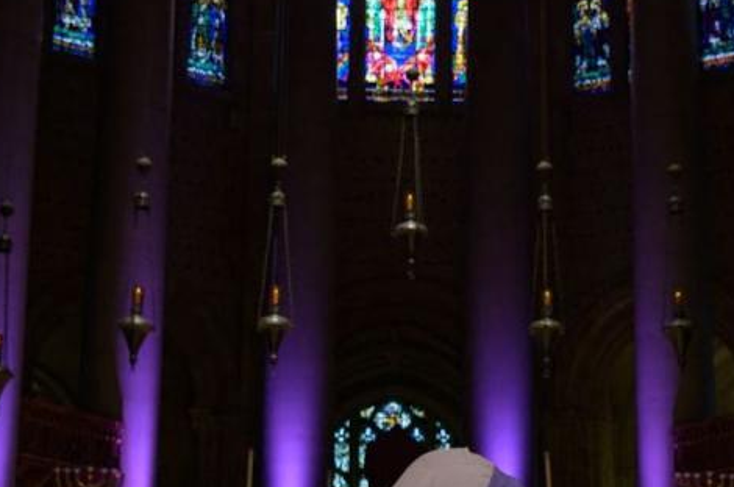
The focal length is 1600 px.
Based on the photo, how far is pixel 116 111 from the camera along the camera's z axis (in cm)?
2136

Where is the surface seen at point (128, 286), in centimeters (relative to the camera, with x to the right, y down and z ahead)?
(-305, 56, 2074)

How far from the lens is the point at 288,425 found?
841 inches

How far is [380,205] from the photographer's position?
2700 cm

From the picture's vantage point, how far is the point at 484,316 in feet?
71.6

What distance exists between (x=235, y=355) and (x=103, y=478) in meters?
6.23

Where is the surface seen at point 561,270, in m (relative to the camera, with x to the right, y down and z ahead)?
(3.15, 0.44, 25.82)

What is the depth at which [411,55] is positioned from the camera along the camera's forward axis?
1094 inches

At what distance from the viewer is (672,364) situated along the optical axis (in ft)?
67.9

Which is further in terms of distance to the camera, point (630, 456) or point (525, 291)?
point (630, 456)

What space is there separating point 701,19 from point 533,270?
584cm

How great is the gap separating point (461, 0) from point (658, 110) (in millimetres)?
7209

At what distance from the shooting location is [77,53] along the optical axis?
2598 cm

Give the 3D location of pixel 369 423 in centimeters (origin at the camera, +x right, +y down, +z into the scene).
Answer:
(4, 315, 2786)

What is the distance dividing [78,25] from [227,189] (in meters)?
3.54

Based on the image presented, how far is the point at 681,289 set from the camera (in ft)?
67.3

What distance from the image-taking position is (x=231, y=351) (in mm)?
25816

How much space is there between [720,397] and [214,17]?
10881mm

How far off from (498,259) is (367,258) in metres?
5.17

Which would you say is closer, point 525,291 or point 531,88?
point 525,291

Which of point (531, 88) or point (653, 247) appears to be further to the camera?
point (531, 88)
